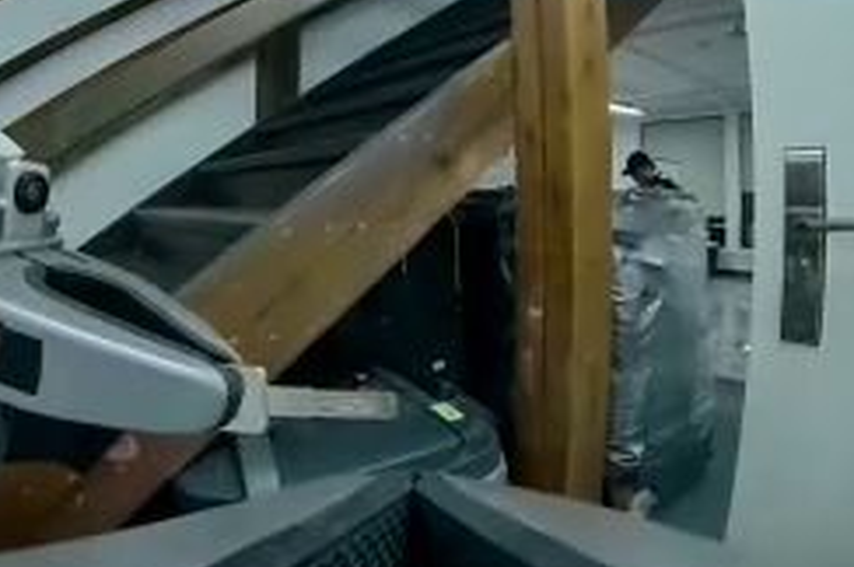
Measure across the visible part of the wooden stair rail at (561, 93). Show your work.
True span: about 19.6 cm
Endpoints: (516, 95), (607, 93)
Apparent span = sqrt((607 - 516)^2 + (95 - 93)^2) = 91 px
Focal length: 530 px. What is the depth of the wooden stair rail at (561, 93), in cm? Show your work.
Depth = focal length * true span / apparent span = 530 * 19.6 / 91 = 114.2 cm
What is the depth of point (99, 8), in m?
1.616
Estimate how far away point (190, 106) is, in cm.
192.9
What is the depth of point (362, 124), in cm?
142.8
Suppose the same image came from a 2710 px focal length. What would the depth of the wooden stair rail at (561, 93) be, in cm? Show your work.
Depth = focal length * true span / apparent span = 2710 * 19.6 / 91 = 583.7 cm
